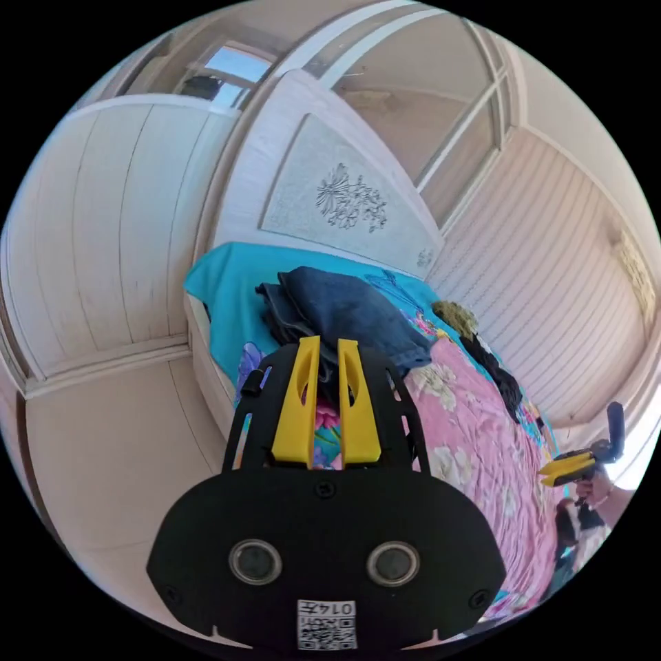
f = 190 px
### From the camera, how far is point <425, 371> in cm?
50.2

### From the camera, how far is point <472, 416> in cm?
45.4

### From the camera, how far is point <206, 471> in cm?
56.3

